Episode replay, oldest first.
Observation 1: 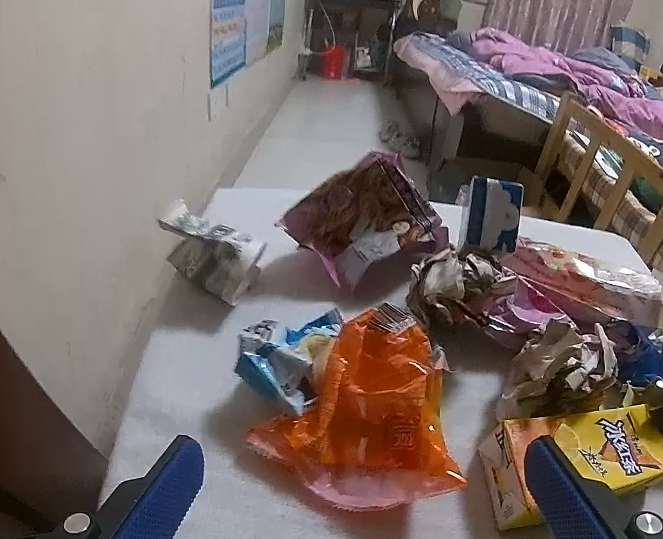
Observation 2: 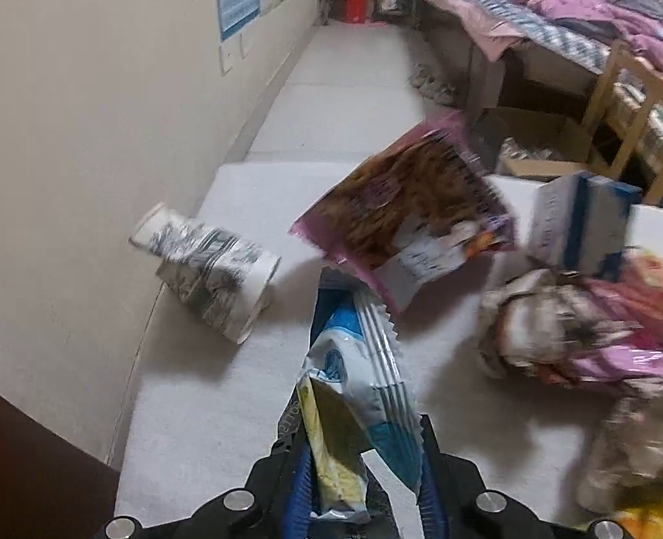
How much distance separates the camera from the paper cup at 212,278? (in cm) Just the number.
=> 19.3
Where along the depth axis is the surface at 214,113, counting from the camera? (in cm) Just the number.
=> 94.9
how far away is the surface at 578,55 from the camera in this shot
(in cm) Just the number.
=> 79.0
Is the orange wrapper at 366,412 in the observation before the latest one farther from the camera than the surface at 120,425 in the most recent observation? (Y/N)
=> N
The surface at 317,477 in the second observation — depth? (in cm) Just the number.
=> 9.1
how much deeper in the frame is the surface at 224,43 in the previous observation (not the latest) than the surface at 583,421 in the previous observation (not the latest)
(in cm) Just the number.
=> 88.7
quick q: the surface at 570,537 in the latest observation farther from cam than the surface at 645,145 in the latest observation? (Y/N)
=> N
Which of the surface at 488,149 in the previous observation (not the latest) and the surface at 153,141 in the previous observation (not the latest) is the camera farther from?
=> surface at 488,149 in the previous observation (not the latest)
